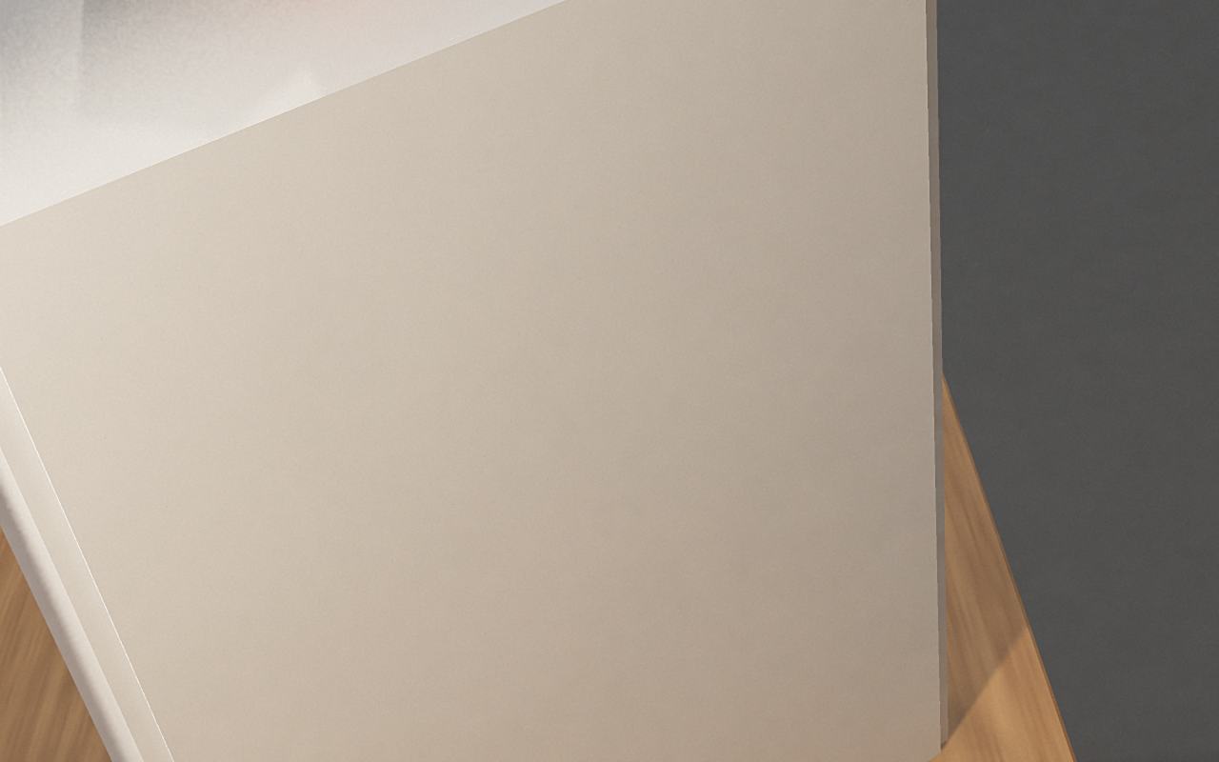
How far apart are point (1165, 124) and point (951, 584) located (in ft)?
6.19

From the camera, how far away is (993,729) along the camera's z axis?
78.0 centimetres

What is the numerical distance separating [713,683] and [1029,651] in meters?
0.23

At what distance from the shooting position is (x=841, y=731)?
718mm

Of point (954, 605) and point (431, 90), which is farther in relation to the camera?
point (954, 605)

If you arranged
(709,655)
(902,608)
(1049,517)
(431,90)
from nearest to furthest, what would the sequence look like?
(431,90)
(709,655)
(902,608)
(1049,517)

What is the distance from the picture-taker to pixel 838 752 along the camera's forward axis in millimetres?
725

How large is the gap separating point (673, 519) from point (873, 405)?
0.307ft

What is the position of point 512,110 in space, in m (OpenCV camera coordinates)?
(-0.028, -0.078, 0.476)

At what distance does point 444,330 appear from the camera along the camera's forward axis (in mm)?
498

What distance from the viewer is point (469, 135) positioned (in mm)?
472

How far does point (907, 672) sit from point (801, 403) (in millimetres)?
181

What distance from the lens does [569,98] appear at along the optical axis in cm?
48.6

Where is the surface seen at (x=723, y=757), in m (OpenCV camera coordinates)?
(0.047, 0.154, 0.678)

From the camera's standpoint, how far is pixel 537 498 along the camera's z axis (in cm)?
55.2

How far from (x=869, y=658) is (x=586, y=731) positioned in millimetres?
146

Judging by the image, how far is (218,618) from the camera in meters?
0.50

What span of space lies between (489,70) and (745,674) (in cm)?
29.6

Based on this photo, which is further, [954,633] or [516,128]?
[954,633]

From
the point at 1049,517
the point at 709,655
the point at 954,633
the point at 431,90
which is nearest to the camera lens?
the point at 431,90

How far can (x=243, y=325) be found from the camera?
18.05 inches

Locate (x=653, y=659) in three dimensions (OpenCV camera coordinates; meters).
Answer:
(0.017, 0.105, 0.624)
